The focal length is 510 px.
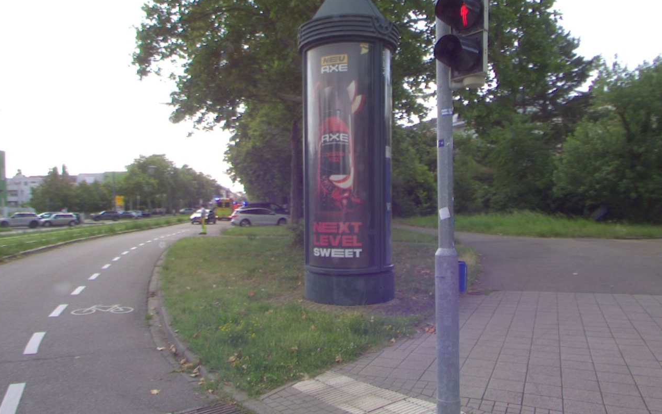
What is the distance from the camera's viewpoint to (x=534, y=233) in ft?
77.6

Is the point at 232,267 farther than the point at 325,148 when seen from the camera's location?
Yes

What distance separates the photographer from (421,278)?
36.5 ft

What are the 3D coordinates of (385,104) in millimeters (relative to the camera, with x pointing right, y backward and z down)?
(879, -8296, -1594)

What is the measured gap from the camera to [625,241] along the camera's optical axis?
21.0 metres

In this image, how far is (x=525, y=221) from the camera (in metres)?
27.4

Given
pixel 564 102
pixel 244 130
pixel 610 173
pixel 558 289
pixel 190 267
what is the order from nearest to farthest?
1. pixel 558 289
2. pixel 190 267
3. pixel 610 173
4. pixel 564 102
5. pixel 244 130

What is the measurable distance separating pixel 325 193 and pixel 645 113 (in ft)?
79.6

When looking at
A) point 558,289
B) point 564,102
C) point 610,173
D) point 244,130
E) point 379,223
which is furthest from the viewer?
point 244,130

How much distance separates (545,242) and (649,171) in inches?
375

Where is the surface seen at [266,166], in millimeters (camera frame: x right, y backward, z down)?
(-5378, -42094, -3227)

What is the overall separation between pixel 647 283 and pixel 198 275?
9.16 m

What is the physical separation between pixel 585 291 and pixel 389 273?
164 inches

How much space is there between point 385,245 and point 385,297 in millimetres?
804

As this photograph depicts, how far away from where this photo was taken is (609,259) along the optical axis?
14808 mm

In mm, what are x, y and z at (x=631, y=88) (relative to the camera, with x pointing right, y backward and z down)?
(13875, -24033, -5281)

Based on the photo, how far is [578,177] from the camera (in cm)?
2854

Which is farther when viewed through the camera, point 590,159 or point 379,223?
point 590,159

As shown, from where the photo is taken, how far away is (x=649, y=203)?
27.9 metres

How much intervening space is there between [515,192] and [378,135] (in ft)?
95.6

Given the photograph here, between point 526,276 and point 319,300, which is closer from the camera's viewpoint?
point 319,300

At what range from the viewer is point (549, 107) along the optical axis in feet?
132

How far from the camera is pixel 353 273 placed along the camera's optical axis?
797 cm
